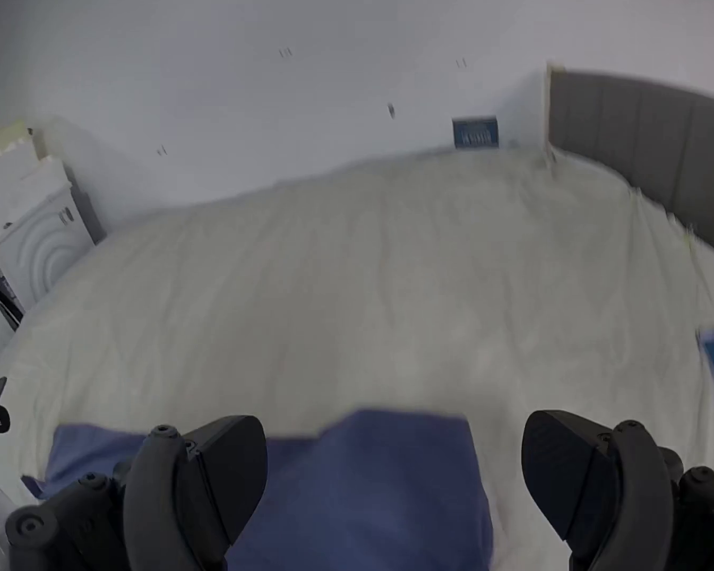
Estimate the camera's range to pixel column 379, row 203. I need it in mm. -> Roughly 703 mm.
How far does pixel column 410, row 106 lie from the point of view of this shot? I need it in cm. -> Roughly 95.8 cm.
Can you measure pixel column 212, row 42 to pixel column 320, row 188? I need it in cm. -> Roughly 75.3 cm.
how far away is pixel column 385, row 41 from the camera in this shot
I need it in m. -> Roughly 0.816 m.
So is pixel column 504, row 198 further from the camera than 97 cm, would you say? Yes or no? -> No.
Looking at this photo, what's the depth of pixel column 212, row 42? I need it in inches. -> Roughly 31.7 in.
